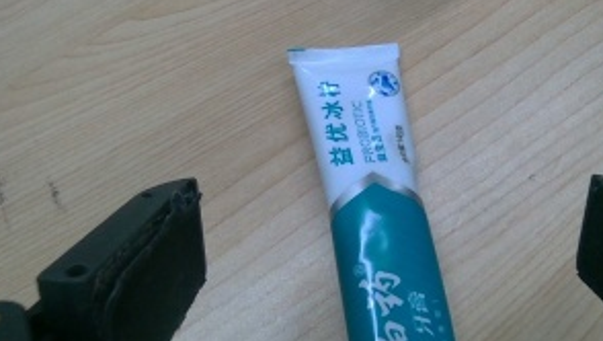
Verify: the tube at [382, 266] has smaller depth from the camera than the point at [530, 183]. yes
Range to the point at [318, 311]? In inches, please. ~6.2 in
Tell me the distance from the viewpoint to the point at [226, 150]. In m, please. ~0.188 m
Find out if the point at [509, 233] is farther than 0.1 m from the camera yes
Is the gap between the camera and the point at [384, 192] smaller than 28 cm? yes
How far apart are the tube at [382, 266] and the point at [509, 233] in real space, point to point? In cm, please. ~5.5 cm
